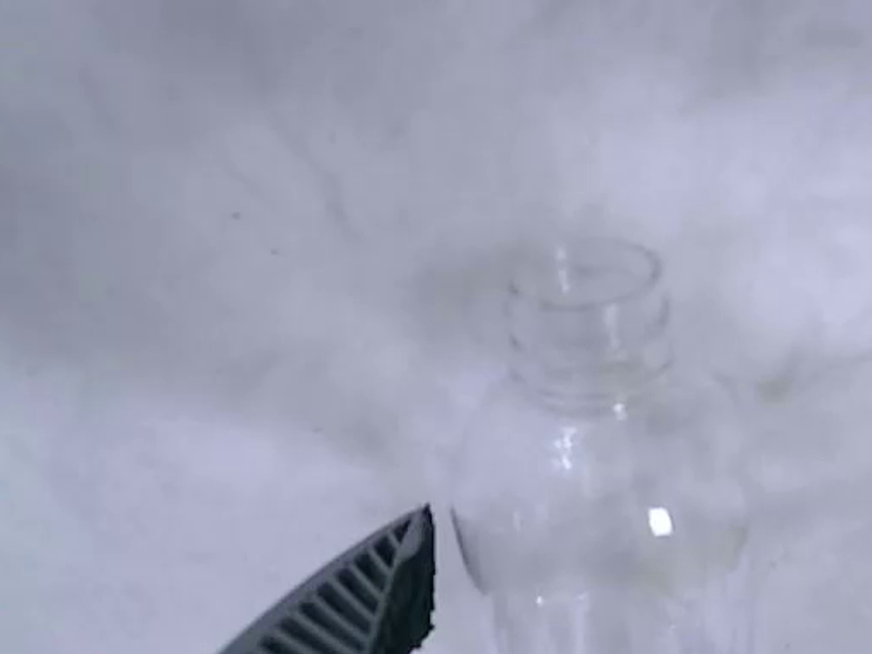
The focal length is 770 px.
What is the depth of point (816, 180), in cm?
10.9
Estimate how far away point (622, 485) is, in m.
0.128
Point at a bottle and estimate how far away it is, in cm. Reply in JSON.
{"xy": [598, 500], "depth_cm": 12.8}
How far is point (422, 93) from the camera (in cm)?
10.5
